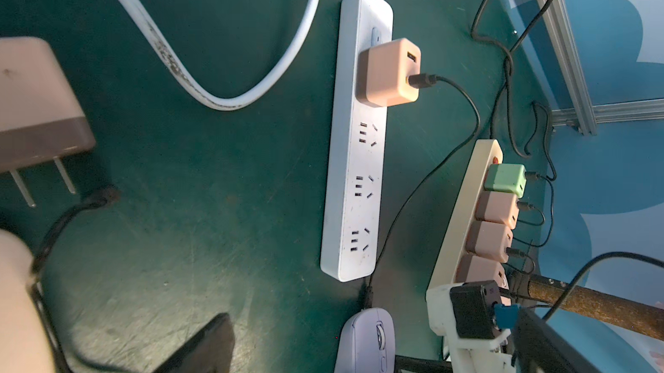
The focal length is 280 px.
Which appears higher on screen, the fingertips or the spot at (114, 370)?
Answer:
the fingertips
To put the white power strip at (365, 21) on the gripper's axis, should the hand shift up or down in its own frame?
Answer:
up
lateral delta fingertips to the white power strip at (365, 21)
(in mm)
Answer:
left: 6 mm
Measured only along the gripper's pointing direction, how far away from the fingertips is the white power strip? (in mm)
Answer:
191 mm
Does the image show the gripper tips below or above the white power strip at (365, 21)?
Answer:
below
